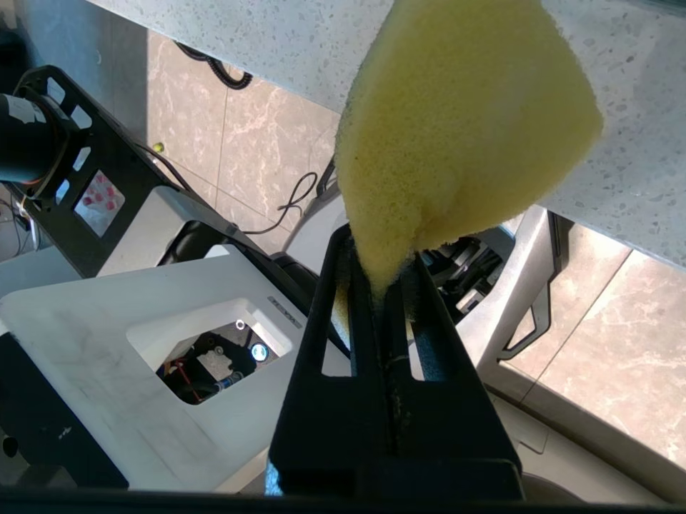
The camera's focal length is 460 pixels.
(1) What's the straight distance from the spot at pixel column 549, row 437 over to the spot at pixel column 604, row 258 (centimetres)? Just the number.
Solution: 51.9
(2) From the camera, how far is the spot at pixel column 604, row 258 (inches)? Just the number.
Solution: 43.9
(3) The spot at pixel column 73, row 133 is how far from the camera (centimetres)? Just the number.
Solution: 47.7
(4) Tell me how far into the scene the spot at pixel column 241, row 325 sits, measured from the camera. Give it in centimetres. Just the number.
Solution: 46.1
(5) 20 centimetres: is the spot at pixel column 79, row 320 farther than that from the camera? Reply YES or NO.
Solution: YES
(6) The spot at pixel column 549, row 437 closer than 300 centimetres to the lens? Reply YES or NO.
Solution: YES
